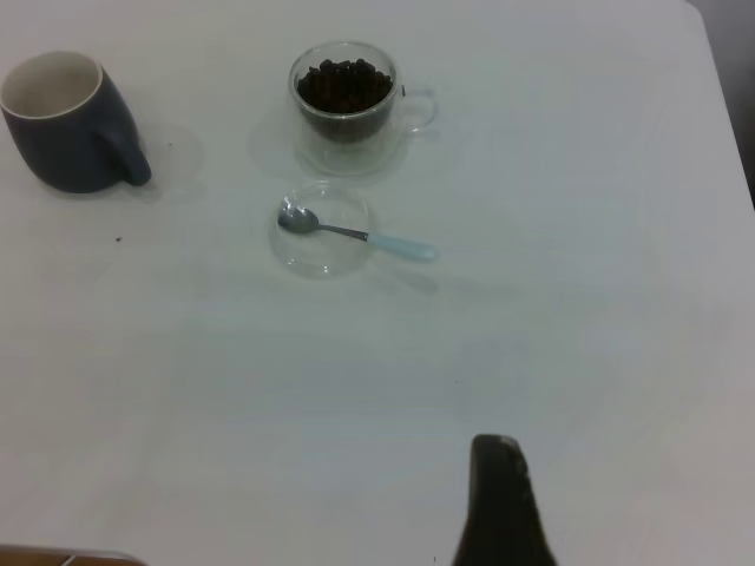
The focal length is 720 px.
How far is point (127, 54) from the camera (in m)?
0.686
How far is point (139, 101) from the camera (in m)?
0.654
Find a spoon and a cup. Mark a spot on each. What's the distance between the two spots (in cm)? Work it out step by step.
Spoon: pixel (295, 218), depth ≈ 58.0 cm
Cup: pixel (72, 126), depth ≈ 53.9 cm
Gap in the image plane ≈ 17.3 cm
Depth gap = 58.0 - 53.9 = 4.1 cm
Total distance = √(gap in the image plane² + depth gap²) = √(17.3² + 4.1²) = 17.8 cm
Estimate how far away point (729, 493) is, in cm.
46.1
